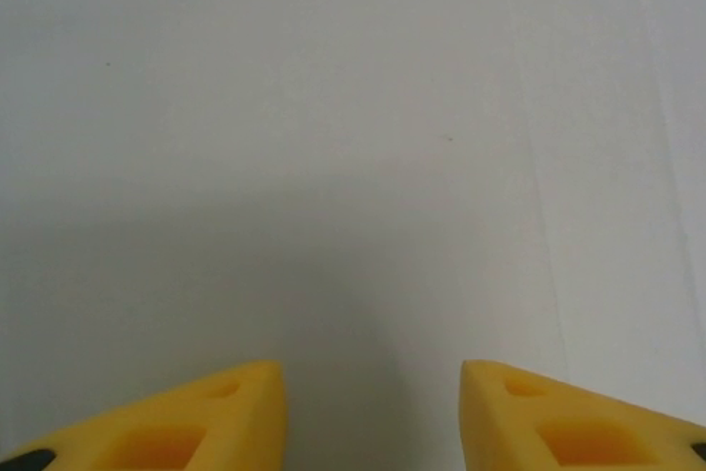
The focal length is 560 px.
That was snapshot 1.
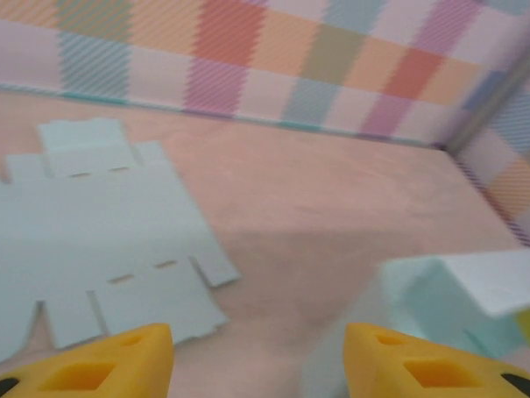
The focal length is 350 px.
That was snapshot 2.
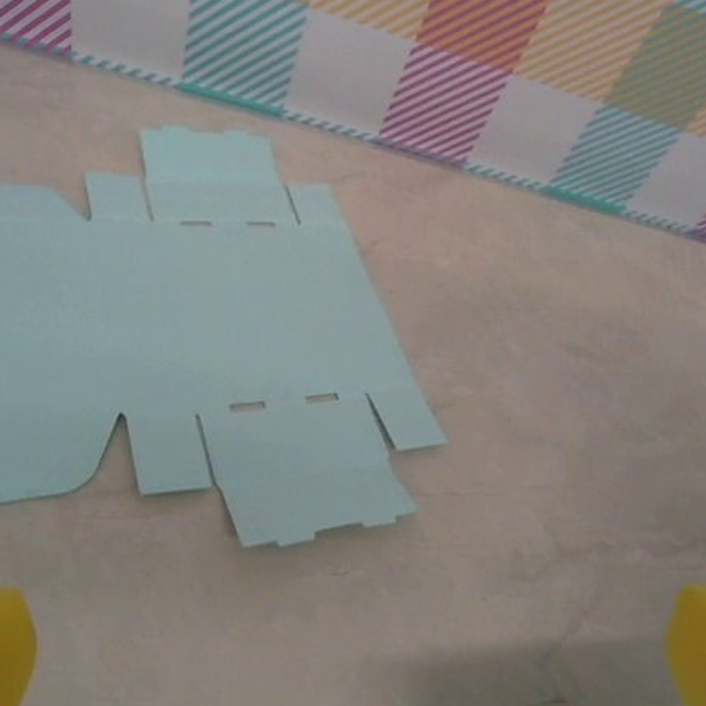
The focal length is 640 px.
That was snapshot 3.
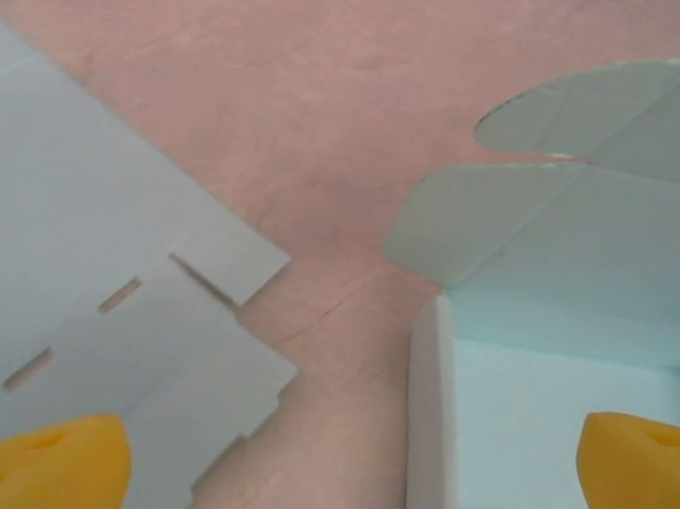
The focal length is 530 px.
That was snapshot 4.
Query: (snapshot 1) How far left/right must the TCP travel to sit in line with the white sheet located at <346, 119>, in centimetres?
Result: left by 0.5
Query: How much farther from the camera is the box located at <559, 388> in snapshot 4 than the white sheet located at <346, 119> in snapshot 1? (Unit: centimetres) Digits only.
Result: 14.3
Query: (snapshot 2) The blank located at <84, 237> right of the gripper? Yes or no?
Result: no
